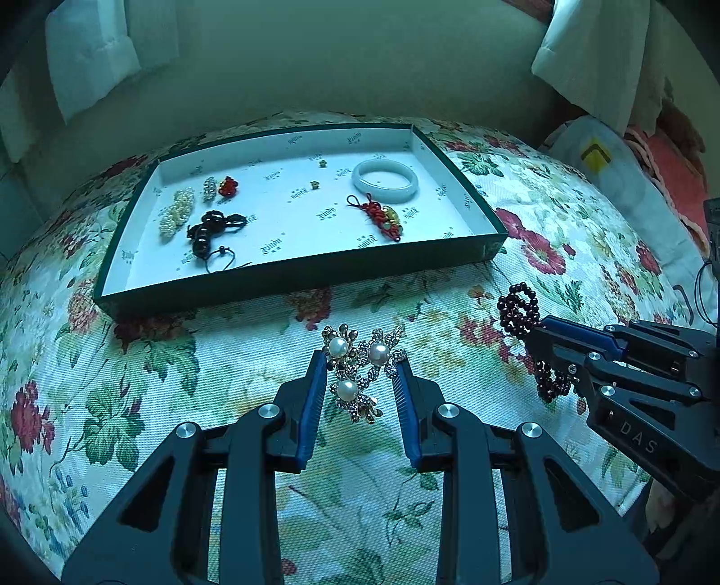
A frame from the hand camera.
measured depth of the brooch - 11.8 centimetres
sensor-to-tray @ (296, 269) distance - 17.1 centimetres
